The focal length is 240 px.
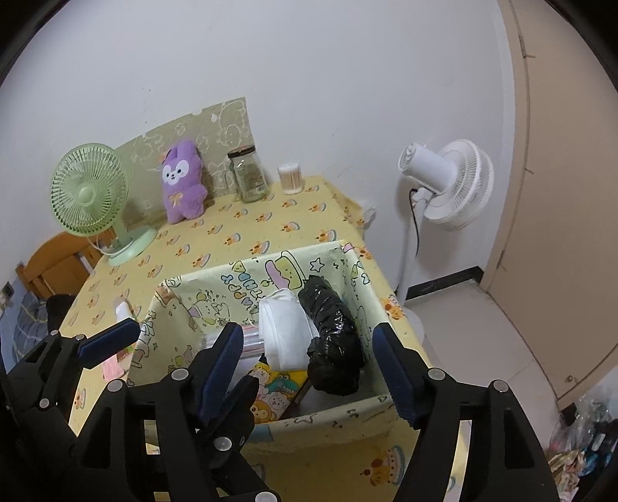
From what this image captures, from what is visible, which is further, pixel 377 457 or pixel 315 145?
pixel 315 145

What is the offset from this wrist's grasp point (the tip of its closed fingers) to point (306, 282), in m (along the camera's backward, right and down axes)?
(-0.089, -0.002, -0.021)

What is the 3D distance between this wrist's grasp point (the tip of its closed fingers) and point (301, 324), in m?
0.07

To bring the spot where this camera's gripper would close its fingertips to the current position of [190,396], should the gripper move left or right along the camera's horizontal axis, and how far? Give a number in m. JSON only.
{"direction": "left", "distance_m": 0.041}

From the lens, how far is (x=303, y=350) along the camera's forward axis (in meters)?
0.18

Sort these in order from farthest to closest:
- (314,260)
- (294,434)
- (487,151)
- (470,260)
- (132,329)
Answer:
(470,260), (487,151), (314,260), (132,329), (294,434)

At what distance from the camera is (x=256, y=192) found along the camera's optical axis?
22.61 inches

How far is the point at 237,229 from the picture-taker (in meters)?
0.48

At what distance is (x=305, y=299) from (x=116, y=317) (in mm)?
373

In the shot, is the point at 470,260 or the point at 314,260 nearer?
the point at 314,260

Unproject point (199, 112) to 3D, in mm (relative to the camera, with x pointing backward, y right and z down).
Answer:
(-512, -299, -426)

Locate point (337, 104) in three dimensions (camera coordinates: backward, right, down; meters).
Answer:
(-0.561, 0.085, -0.462)

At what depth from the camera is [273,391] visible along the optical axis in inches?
7.00

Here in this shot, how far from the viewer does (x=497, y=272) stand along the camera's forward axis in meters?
0.95

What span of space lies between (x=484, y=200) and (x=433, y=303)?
773 millimetres

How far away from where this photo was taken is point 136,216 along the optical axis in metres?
0.65

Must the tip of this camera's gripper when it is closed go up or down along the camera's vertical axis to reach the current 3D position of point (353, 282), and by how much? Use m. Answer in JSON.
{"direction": "up", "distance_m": 0.023}

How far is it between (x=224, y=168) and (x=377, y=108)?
1.624 feet

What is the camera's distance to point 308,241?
403 mm

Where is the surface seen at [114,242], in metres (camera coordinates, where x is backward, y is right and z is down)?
(-0.517, -0.554, -0.069)

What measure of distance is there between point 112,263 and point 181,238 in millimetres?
233

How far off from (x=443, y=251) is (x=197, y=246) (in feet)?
3.30

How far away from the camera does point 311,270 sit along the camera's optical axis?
0.22 meters

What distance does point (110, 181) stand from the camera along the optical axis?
1.194 feet

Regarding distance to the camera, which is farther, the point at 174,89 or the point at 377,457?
the point at 174,89

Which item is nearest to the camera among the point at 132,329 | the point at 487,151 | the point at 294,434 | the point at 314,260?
the point at 294,434

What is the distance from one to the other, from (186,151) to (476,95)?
1.00 metres
